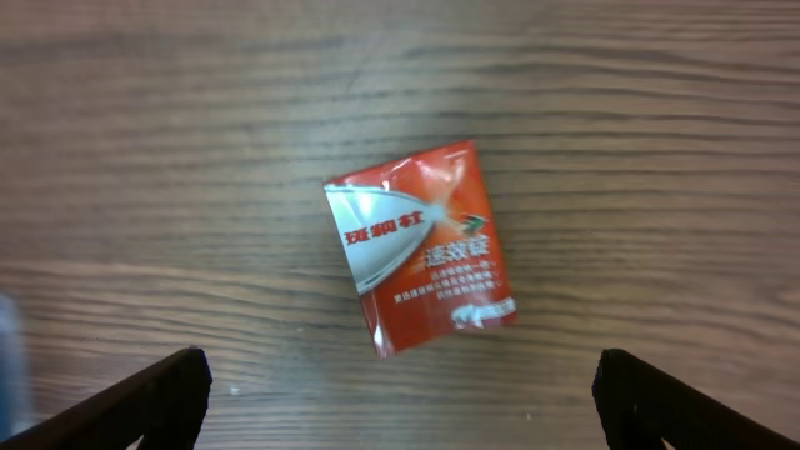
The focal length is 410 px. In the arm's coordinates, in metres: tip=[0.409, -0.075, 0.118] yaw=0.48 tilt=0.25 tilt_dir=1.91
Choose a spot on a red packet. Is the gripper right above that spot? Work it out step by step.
Red packet: pixel (409, 205)
Where the gripper would land: (389, 262)
Offset right in the picture ≈ 0.009 m
Offset up in the picture ≈ 0.026 m
Picture right, in the arm's axes = (cos(yaw), sin(yaw)) = (cos(0.48), sin(0.48)) = (0.887, 0.462)
Picture up, in the arm's axes = (-sin(yaw), cos(yaw)) = (-0.462, 0.887)
Move = offset right × picture right + offset up × picture up = 0.009 × (0.887, 0.462) + 0.026 × (-0.462, 0.887) = (-0.004, 0.027) m
Target = tip + move = (0.409, -0.075) + (-0.004, 0.027) = (0.405, -0.048) m
Distance to move = √((-0.004)² + 0.027²) = 0.027 m
Lined up (within 0.02 m)? 0.027 ≥ 0.02, so no
